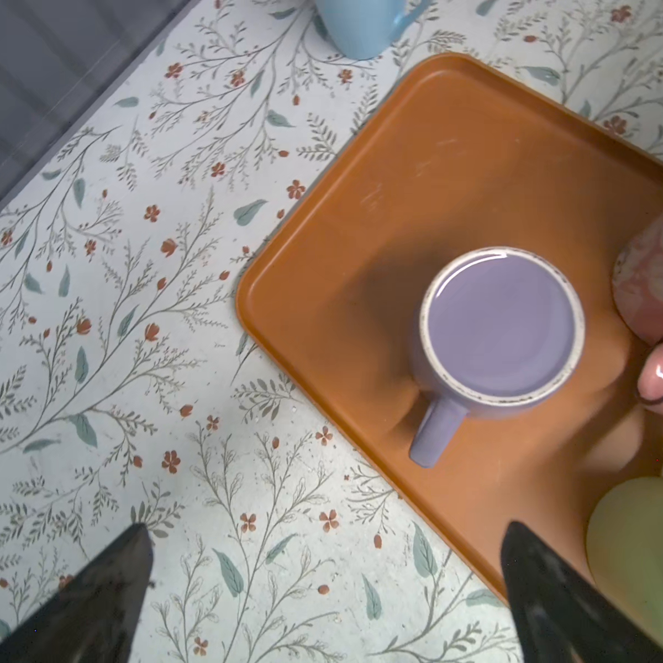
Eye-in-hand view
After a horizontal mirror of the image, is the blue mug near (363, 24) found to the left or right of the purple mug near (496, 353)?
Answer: Right
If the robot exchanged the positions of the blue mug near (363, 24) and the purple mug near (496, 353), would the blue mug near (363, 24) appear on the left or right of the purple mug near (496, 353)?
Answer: Right
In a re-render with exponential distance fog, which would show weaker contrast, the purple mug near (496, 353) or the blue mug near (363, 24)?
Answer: The blue mug
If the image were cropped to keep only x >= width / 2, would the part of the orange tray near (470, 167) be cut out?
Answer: No
